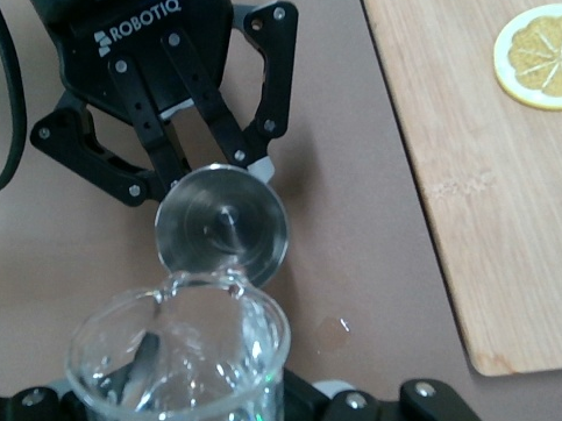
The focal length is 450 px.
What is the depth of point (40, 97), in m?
0.39
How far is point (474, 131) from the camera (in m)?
0.24
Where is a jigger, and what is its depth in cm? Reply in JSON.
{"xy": [221, 227], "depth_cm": 17.7}
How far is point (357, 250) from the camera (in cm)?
26.2
